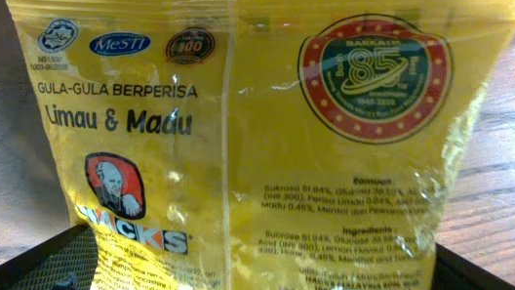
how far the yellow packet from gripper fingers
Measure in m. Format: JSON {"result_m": 0.052}
